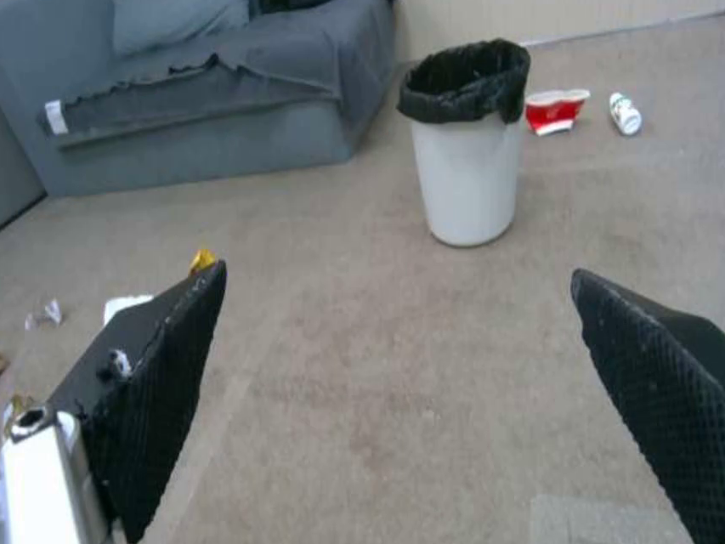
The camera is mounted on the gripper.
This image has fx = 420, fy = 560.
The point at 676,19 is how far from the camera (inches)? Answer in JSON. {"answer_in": 59.7}
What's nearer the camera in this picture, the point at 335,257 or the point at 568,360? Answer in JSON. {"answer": "point at 568,360"}
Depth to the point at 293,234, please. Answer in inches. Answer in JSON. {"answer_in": 43.5}
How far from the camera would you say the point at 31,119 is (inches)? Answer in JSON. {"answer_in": 63.6}
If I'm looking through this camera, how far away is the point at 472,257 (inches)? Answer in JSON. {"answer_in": 34.3}
